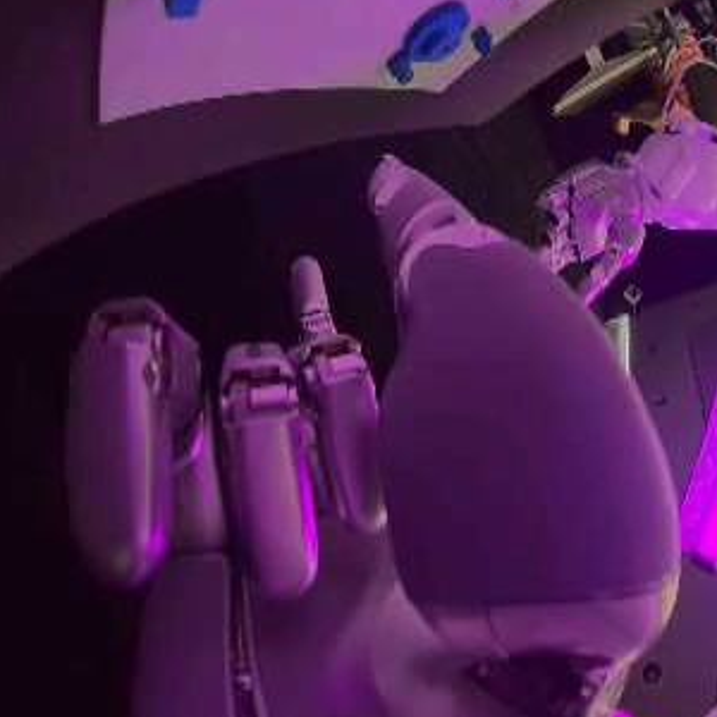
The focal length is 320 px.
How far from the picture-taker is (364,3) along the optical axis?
15.5 cm

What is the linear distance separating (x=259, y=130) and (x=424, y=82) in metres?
0.203

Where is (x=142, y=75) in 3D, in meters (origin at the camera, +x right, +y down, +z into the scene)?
(-0.115, -0.109, 0.119)

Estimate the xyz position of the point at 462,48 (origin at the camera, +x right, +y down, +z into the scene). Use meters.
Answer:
(0.105, -0.266, 0.269)

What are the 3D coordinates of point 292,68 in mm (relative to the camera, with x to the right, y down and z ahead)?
(-51, -159, 187)

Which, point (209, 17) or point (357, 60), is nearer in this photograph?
point (209, 17)

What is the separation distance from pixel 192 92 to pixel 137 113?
34mm

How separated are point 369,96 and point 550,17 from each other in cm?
25.3

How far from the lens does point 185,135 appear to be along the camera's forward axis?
192 mm

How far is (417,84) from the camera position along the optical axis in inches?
12.34

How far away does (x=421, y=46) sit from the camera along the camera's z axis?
0.213 metres

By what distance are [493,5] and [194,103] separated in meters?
0.267

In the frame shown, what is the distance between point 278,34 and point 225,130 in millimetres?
92

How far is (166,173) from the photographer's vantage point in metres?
0.217

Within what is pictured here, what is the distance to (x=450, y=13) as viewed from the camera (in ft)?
0.603

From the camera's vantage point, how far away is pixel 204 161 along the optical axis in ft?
0.790

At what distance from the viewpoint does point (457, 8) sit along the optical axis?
0.184m

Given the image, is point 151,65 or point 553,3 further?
point 553,3

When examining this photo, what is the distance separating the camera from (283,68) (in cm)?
18.2

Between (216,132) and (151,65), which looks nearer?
(151,65)

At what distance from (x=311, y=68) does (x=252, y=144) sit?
0.094 m
